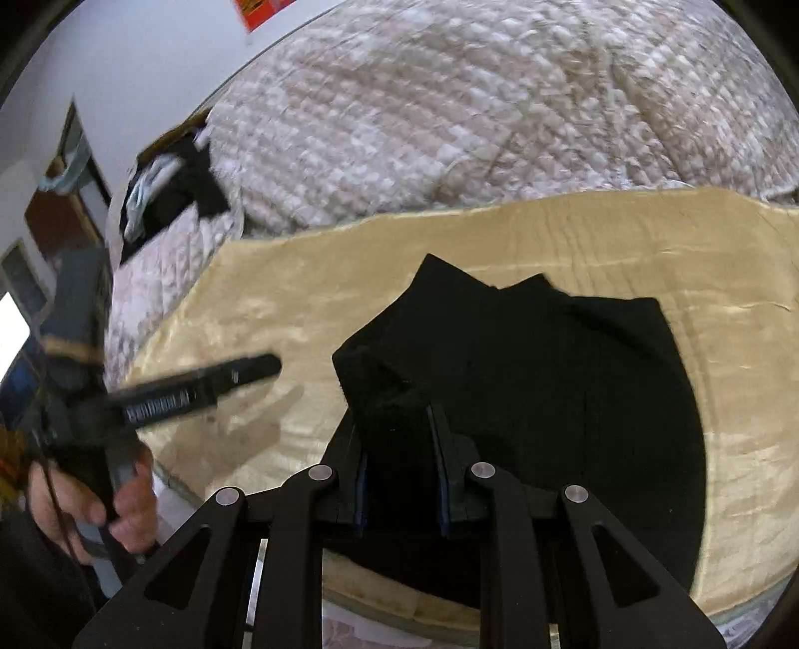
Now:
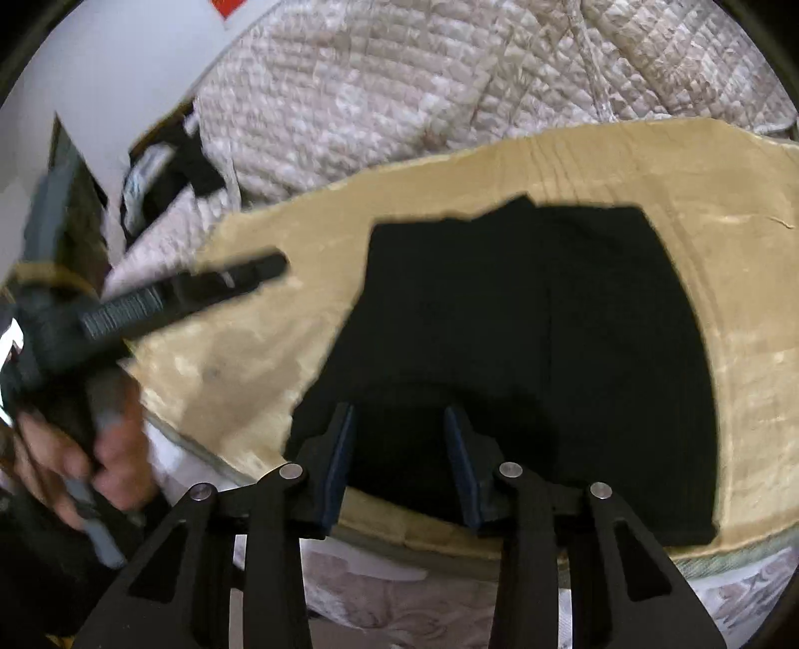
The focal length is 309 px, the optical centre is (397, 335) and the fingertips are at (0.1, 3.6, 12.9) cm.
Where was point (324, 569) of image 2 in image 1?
[331, 633]
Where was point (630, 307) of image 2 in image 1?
[637, 407]
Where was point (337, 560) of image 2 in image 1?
[344, 626]
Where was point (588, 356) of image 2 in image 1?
[593, 455]
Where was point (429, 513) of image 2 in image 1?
[440, 595]
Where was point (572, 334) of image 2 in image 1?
[582, 434]
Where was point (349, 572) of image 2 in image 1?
[355, 636]
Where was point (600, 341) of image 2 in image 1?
[606, 441]
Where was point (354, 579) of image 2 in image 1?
[360, 643]
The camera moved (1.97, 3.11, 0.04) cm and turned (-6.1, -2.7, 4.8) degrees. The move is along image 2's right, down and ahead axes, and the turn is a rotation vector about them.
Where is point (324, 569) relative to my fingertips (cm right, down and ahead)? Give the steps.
Match in image 1: (331, 633)
Lens distortion: noticeable, but triangulation still works here
Without the rotation = (331, 633) rotated by (6.1, 2.7, -4.8) degrees = (373, 577)
Disparity in x = 373 - 324 = 49 px
Pixels from centre = 373 - 397 = -24 px
Depth = (focal length * move right - pixels from centre * move ahead) / disparity = (309 * 1.97 - (-24) * 0.04) / 49 = (608.73 - (-0.96)) / 49 = 609.69 / 49 = 12.4 cm
Right of the camera: about -3.8 cm
Down from the camera: about 12.4 cm
From the fingertips = (right, down, depth) - fingertips = (-3.8, 12.4, 12.4) - (0.1, 3.6, 12.9) = (-3.9, 8.8, -0.5) cm
Between the fingers? no
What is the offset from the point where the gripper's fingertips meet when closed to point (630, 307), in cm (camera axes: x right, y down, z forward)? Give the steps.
Match in image 1: (637, 407)
Lens distortion: too large to triangulate
Estimated depth: about 12.2 cm
Right of the camera: about 11.7 cm
Down from the camera: about -1.4 cm
From the fingertips = (right, down, depth) - fingertips = (11.7, -1.4, 12.2) - (0.1, 3.6, 12.9) = (11.6, -5.0, -0.7) cm
Between the fingers? no
